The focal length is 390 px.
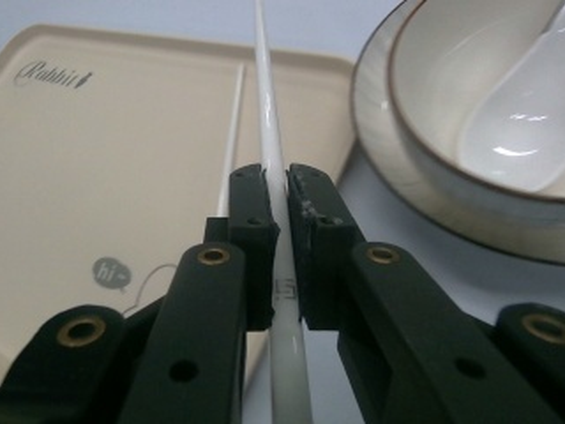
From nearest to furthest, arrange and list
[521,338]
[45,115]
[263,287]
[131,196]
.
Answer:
[521,338]
[263,287]
[131,196]
[45,115]

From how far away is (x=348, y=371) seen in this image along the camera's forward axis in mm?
81

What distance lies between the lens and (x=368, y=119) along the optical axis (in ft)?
0.649

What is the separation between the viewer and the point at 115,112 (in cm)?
29.2

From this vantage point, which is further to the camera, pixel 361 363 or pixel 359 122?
pixel 359 122

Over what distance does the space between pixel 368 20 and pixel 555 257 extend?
0.186m

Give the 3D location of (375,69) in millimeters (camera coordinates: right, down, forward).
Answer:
(50, -78, 215)

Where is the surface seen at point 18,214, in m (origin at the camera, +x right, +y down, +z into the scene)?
(-0.202, 0.002, 0.278)

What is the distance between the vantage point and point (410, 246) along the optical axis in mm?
195

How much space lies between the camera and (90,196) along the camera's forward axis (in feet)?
0.860

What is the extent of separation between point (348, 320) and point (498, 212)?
9.8cm

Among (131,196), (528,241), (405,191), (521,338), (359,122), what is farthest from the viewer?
(131,196)

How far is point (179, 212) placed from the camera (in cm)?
23.4

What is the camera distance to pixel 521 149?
0.173 m

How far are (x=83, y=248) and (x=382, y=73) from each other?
213mm

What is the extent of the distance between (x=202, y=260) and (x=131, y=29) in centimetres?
34.0

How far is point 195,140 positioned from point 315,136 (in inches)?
3.25

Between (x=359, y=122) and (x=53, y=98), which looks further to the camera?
(x=53, y=98)

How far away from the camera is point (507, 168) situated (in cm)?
17.3

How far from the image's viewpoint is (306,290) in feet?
0.279

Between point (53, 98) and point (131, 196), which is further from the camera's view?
point (53, 98)

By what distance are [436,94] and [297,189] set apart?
0.110 m

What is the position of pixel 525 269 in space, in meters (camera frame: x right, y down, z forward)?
(0.103, 0.025, 0.171)
